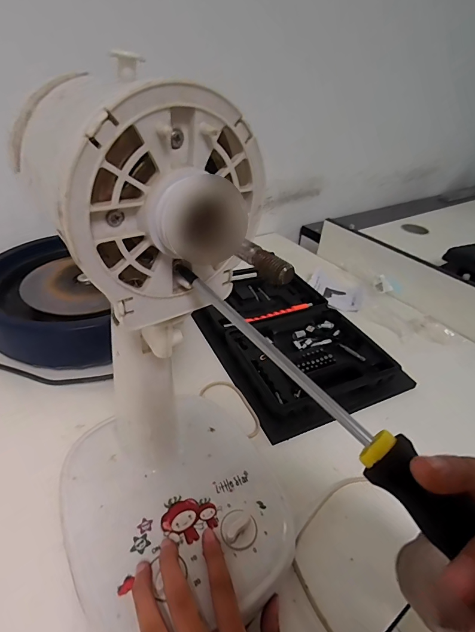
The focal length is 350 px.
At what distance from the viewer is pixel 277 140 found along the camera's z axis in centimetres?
93.2

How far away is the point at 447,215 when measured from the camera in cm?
99.8

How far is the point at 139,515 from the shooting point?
0.30 metres

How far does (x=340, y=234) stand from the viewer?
2.572 ft

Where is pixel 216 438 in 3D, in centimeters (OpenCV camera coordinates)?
(-2.3, 13.1, 37.2)

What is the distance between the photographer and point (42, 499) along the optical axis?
352 mm

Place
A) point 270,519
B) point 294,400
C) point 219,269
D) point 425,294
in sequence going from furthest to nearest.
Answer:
point 425,294 → point 294,400 → point 270,519 → point 219,269

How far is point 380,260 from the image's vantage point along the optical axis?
707 millimetres

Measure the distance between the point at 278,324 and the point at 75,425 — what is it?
1.050 ft

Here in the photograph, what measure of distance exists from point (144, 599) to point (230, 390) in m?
0.26

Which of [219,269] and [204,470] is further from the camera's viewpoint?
[204,470]

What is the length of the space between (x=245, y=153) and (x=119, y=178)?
0.215 ft

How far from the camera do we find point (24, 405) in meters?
0.44

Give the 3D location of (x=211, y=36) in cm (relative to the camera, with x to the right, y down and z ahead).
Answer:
(-6.2, -66.9, 83.1)

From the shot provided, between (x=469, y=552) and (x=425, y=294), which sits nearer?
(x=469, y=552)

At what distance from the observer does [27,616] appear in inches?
10.97

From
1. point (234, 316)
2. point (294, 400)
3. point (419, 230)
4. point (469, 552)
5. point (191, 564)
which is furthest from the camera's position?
point (419, 230)

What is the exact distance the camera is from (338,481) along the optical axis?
394mm

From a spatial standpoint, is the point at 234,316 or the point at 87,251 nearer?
the point at 87,251

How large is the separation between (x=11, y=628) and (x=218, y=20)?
1075mm

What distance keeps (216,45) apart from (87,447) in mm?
933

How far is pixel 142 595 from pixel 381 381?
1.227 ft

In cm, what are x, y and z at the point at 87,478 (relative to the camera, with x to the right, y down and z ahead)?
(-14.0, 15.2, 32.5)
